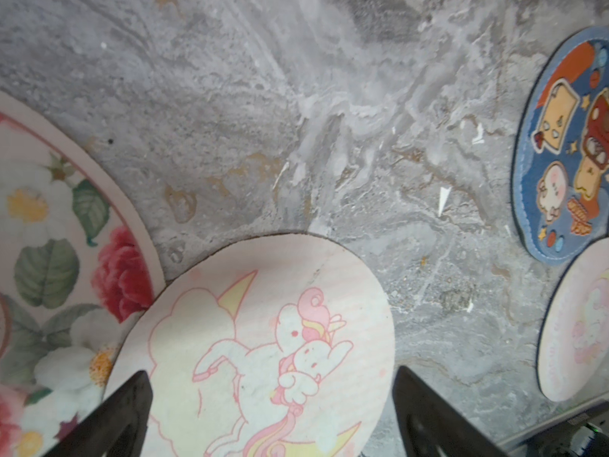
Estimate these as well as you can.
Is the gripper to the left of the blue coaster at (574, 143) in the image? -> yep
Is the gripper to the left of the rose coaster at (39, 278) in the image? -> nope
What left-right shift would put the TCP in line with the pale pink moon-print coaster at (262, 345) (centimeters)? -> left: 0.6
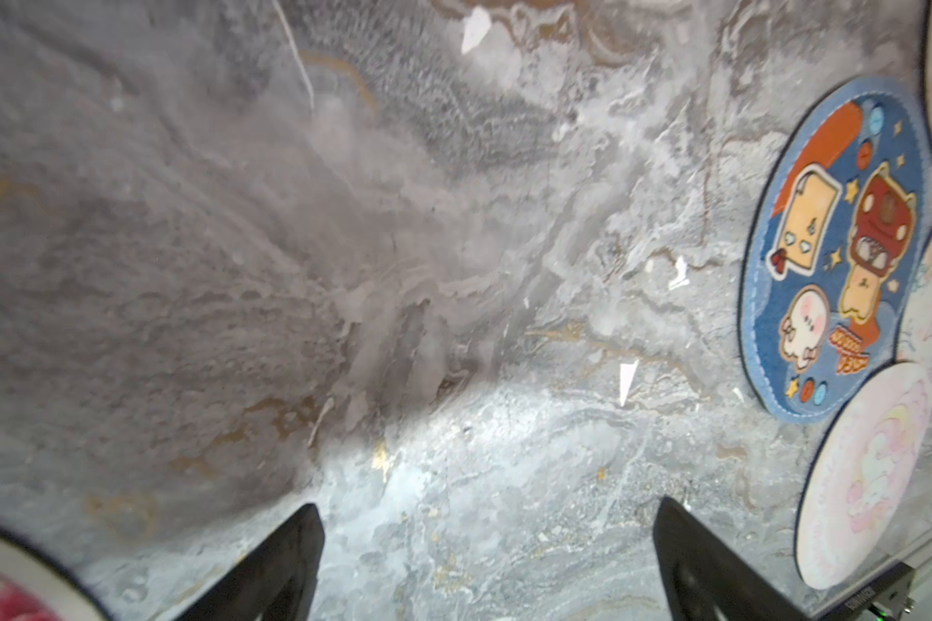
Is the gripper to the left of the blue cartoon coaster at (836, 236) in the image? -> yep
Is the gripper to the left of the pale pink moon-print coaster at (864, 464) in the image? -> yep
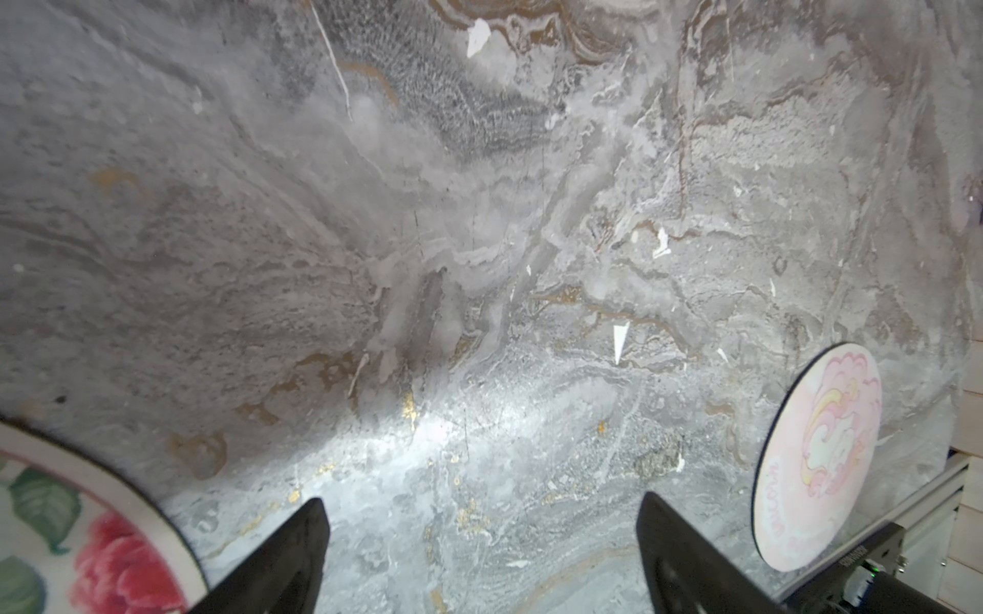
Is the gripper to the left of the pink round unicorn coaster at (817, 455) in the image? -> yep
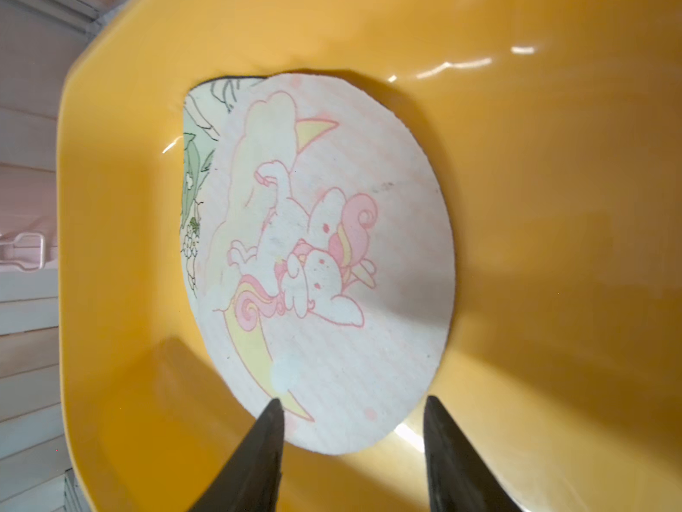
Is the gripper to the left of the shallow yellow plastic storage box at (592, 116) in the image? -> yep
